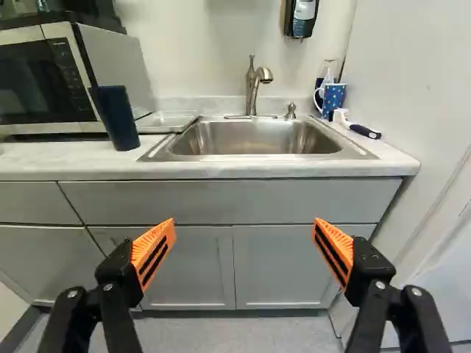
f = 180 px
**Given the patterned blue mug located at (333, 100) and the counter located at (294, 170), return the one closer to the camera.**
The counter

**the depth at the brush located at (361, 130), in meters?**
~0.615 m

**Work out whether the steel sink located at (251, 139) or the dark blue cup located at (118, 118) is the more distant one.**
The steel sink

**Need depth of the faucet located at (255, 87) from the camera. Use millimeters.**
~744 mm

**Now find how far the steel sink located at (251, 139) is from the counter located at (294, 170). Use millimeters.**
~468 mm

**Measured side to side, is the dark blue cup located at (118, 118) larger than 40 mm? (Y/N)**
Y

